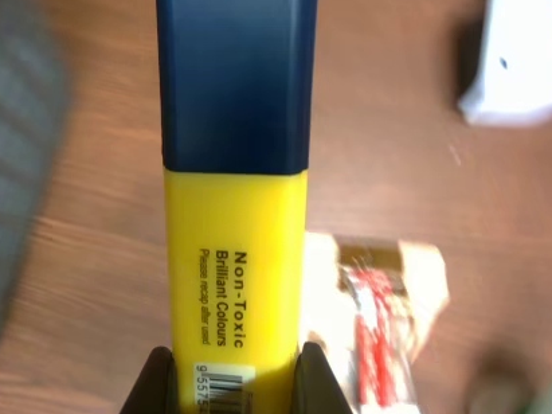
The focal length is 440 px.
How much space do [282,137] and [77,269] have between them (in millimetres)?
425

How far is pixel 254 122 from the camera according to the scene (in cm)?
6.7

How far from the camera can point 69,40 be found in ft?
1.526

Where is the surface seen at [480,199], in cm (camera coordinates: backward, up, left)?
(-50.3, 0.8, -22.0)

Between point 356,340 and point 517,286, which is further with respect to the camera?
point 517,286

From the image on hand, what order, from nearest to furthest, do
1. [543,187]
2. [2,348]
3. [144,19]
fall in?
[2,348], [144,19], [543,187]

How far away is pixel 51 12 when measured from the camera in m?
0.466

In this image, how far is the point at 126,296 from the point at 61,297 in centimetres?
6.8

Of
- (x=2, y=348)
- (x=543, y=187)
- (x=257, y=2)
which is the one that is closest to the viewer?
(x=257, y=2)

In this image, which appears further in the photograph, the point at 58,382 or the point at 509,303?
the point at 509,303

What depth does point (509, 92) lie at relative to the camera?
0.457 m

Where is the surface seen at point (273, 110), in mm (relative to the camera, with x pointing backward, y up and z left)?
(-67, 14, 1)

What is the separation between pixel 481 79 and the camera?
1.501 ft

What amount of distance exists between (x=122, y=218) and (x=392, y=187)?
0.292 meters

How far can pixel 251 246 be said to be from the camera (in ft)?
0.237

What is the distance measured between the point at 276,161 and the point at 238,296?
2.4cm

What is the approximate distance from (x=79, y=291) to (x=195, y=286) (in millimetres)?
407

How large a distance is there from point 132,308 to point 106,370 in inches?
2.63

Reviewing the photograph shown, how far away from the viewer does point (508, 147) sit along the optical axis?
20.34 inches

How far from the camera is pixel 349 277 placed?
46.8 centimetres

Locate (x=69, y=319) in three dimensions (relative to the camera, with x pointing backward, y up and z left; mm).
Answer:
(-423, -115, 212)

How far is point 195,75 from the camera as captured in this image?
65 millimetres

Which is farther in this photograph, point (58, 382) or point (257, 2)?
point (58, 382)
